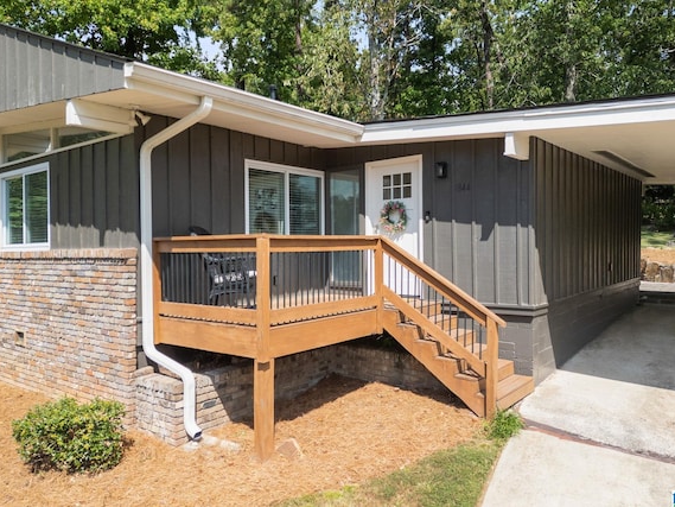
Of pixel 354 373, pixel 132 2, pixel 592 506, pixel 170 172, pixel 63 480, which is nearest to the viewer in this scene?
pixel 592 506

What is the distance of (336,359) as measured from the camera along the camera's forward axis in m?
7.13

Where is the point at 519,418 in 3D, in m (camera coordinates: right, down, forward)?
(1.83, 1.66, 5.22)

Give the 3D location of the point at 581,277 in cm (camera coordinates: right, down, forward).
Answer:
(360, 35, 765)

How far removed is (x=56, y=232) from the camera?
6.33 m

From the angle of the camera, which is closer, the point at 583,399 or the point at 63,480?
the point at 63,480

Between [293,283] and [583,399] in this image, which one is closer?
[583,399]

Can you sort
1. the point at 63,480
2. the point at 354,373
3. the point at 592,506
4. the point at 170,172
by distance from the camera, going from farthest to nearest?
1. the point at 354,373
2. the point at 170,172
3. the point at 63,480
4. the point at 592,506

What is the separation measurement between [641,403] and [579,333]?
1944mm

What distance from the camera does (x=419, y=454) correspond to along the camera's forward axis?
469cm

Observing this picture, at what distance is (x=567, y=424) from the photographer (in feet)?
17.1

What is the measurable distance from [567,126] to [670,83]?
14.0 m

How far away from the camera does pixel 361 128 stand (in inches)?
272

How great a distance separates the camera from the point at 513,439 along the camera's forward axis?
4.91 metres

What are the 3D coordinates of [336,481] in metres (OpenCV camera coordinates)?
(-0.01, 1.87, 4.25)

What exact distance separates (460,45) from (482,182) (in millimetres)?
14644

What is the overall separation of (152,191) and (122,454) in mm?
2632

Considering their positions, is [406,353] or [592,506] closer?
[592,506]

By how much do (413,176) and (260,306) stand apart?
340 cm

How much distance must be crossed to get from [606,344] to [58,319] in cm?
744

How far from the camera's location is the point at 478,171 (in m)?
6.51

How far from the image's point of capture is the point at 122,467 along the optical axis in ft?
15.7

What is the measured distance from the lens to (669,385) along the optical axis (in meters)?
6.06
